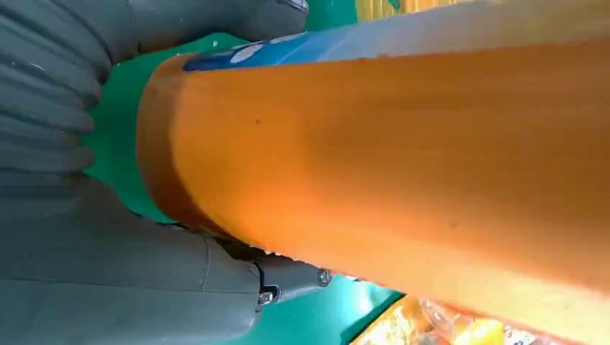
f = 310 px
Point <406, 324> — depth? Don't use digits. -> thirty-eight centimetres
